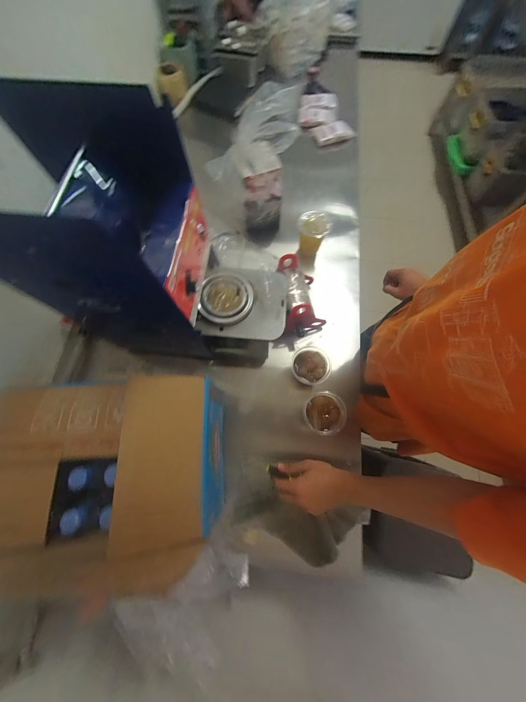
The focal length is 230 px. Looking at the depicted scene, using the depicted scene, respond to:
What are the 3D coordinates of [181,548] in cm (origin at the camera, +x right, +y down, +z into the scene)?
(-11.8, 28.5, 33.6)

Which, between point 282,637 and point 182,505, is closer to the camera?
point 182,505

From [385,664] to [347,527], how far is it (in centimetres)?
25.1

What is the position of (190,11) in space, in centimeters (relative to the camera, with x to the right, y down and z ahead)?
(-28.0, -131.1, 89.9)

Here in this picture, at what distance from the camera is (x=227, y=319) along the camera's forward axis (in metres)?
0.494

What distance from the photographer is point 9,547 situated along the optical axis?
35.5 centimetres

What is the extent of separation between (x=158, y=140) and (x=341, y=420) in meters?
0.556

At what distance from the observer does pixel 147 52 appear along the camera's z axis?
90.4cm

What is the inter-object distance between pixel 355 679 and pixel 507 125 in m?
2.497

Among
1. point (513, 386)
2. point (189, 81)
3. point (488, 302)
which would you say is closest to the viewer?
point (513, 386)

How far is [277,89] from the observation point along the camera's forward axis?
0.540 m

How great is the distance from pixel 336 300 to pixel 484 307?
0.538m

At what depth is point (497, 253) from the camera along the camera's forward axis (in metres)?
0.245

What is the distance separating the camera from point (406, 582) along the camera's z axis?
0.660 meters

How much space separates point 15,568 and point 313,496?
0.461 metres

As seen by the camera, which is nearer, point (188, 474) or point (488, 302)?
point (488, 302)

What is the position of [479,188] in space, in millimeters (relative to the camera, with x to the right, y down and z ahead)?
(1436, -1075, 1538)

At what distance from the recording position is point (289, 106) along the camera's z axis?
558 mm

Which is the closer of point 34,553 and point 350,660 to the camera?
point 34,553

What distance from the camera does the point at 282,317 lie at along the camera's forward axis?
1.686 ft

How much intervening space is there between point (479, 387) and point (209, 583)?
503mm

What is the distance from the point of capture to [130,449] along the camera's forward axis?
40.4 cm

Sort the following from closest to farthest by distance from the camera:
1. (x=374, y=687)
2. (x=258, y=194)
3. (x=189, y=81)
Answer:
(x=374, y=687) < (x=258, y=194) < (x=189, y=81)
